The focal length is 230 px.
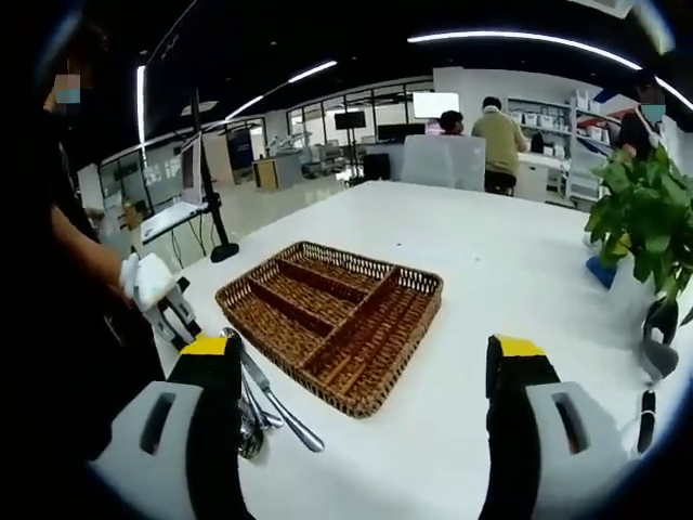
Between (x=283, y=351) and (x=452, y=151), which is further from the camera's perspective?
(x=452, y=151)

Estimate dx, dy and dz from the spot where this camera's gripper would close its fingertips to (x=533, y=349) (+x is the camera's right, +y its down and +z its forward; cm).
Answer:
(6.9, -0.6, -5.4)

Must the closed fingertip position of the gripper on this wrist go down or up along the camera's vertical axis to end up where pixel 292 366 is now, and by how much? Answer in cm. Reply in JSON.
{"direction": "down", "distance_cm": 9.7}

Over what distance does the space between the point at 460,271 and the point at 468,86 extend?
543.6cm

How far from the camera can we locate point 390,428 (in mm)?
194

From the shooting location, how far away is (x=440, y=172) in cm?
106.1

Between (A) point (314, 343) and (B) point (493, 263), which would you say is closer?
(A) point (314, 343)

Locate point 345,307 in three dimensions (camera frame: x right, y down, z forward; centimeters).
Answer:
(-2.2, 11.4, 38.7)

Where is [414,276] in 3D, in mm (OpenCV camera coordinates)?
(99, 62, 396)

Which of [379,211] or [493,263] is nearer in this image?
[493,263]

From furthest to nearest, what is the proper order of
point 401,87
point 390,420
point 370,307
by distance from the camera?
point 401,87, point 370,307, point 390,420

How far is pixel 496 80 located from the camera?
3.366 m

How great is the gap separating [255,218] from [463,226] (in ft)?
11.412

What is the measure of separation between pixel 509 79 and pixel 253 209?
5967mm

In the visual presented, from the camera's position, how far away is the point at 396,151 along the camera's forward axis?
4361 mm

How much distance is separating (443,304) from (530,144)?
5.239 metres

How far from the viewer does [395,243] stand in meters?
0.587

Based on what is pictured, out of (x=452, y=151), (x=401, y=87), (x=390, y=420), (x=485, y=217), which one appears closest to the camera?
(x=390, y=420)

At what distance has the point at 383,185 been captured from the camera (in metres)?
1.151

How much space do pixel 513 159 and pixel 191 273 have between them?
96.78 inches

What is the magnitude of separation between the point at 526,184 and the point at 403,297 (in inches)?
102.44

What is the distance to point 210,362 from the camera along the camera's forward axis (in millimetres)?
72

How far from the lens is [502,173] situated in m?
1.834

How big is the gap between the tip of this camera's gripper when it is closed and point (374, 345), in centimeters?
20.4

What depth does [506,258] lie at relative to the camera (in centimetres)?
45.6

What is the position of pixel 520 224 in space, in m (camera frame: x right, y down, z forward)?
(0.517, -0.054, 0.599)

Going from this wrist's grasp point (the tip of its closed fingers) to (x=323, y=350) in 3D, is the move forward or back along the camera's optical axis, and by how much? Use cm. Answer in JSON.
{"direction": "forward", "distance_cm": 14.5}
